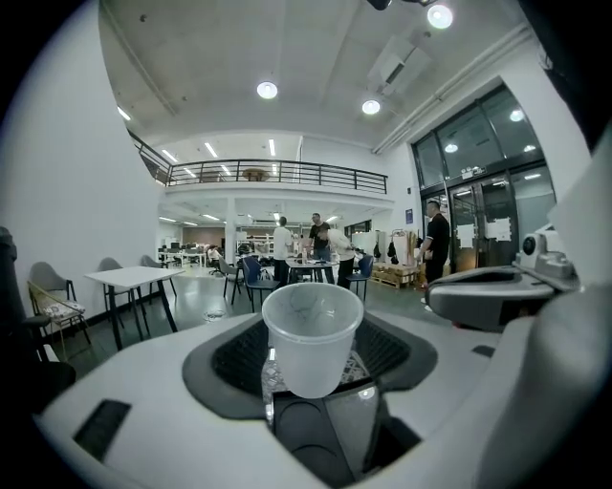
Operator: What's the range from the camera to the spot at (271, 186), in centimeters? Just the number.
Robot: 376.9
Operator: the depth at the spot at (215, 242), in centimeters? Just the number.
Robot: 631.7
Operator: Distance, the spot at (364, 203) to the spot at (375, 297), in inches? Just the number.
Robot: 118.7
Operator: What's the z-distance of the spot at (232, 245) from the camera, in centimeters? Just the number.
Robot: 358.8
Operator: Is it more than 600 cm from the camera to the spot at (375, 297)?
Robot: no
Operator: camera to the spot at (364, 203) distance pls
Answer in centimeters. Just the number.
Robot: 440.7
